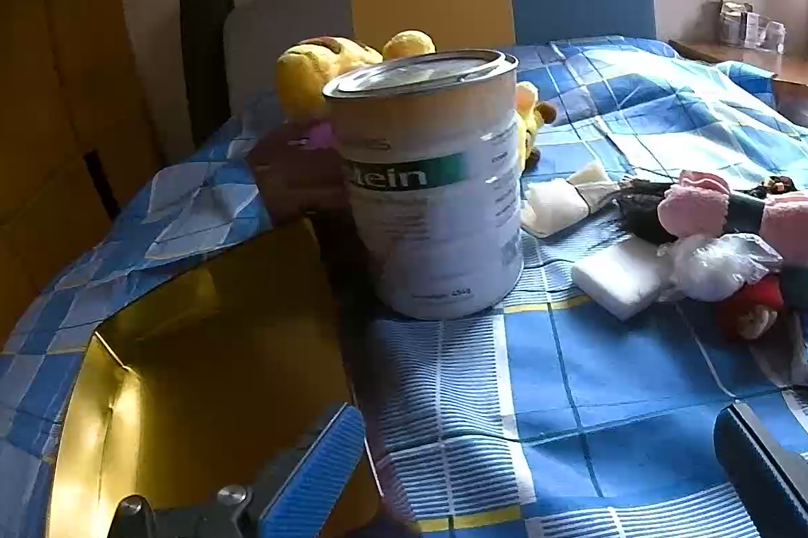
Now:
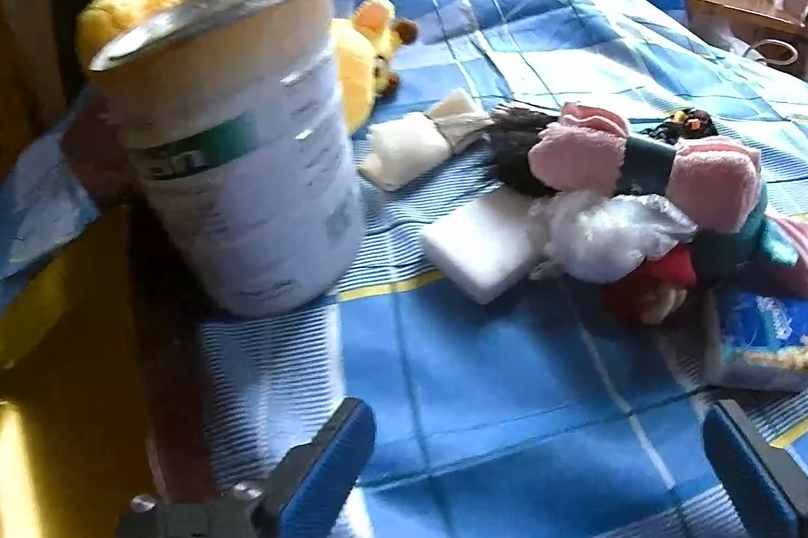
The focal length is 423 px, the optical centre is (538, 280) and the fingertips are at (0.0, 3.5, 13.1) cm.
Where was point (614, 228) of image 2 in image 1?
[722, 257]
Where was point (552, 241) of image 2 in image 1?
[675, 272]
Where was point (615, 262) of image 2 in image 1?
[723, 283]
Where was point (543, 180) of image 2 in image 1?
[667, 228]
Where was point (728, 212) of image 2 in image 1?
[805, 247]
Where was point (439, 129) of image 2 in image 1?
[579, 193]
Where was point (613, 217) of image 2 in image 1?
[722, 249]
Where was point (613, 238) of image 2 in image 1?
[722, 264]
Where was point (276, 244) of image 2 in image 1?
[462, 259]
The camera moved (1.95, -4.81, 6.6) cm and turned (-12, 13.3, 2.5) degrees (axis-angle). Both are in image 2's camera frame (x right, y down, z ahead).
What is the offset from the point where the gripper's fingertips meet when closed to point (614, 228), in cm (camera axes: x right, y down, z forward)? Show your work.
In image 1: (722, 257)
Lens distortion: small
Corrected for the turn = (722, 257) rotated by (12, -13.3, -2.5) degrees = (615, 165)
Disparity in y = 165 - 228 = -63 px
Pixels from centre = 165 - 280 = -115 px
Depth = (focal length * move down - pixels from centre * move ahead) / disparity = (423 * (-4.81) - (-115) * 6.6) / (-63) = (-2034.63 - (-759)) / (-63) = -1275.63 / (-63) = 20.2 cm
Right of the camera = (x - centre x) * depth / focal length = (614 - 538) * 20.2 / 423 = 3.6 cm
Down from the camera = (y - centre y) * depth / focal length = (228 - 280) * 20.2 / 423 = -2.5 cm
From the fingertips = (right, down, depth) - fingertips = (3.6, -2.5, 20.2) - (0.0, 3.5, 13.1) = (3.6, -6.0, 7.1) cm
If I closed now, would that point be between the fingertips? no
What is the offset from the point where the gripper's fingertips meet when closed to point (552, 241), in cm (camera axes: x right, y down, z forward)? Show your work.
In image 1: (675, 272)
Lens distortion: small
Corrected for the turn = (675, 272) rotated by (12, -13.3, -2.5) degrees = (572, 180)
Disparity in y = 180 - 241 = -61 px
Pixels from centre = 180 - 280 = -100 px
Depth = (focal length * move down - pixels from centre * move ahead) / disparity = (423 * (-4.81) - (-100) * 6.6) / (-61) = (-2034.63 - (-660)) / (-61) = -1374.63 / (-61) = 22.5 cm
Right of the camera = (x - centre x) * depth / focal length = (552 - 538) * 22.5 / 423 = 0.7 cm
Down from the camera = (y - centre y) * depth / focal length = (241 - 280) * 22.5 / 423 = -2.1 cm
From the fingertips = (right, down, depth) - fingertips = (0.7, -2.1, 22.5) - (0.0, 3.5, 13.1) = (0.7, -5.6, 9.4) cm
If I closed now, would that point be between the fingertips? no
